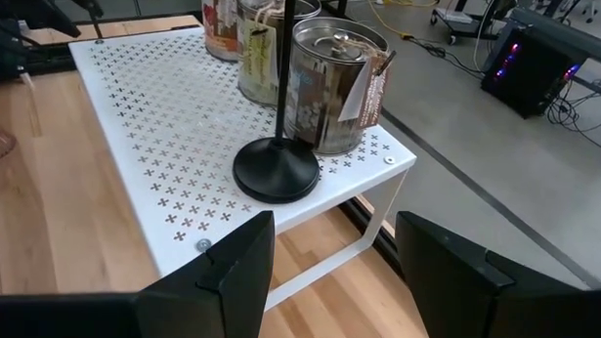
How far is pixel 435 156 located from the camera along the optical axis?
1918 millimetres

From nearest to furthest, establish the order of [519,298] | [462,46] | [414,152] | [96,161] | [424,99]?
1. [519,298]
2. [96,161]
3. [414,152]
4. [424,99]
5. [462,46]

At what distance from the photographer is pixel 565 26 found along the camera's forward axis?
2146 millimetres

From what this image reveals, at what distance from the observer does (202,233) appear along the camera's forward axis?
0.691 feet

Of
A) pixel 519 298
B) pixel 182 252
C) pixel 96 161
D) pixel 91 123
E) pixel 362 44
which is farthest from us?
pixel 91 123

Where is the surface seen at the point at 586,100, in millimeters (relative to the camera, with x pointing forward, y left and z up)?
(2320, -2191, 527)

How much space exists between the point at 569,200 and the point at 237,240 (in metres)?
2.325

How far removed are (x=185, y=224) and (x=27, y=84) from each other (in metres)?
0.537

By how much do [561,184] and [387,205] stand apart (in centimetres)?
214.6

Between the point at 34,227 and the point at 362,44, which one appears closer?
the point at 362,44

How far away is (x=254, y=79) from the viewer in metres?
0.285

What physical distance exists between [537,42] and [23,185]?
2.811 meters

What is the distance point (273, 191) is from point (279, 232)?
2.9 centimetres

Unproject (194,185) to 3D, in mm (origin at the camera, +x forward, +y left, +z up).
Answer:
(239, 79, -12)

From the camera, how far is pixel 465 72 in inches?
109.73

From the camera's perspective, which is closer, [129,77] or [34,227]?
[129,77]

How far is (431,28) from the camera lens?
343.2 cm

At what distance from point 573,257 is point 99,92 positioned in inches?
78.83

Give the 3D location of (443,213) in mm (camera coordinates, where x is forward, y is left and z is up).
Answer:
(1598, -735, -229)

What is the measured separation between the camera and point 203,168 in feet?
0.825

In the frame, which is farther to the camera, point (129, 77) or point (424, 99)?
point (424, 99)

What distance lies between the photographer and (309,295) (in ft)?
1.137

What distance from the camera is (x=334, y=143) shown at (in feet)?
0.885
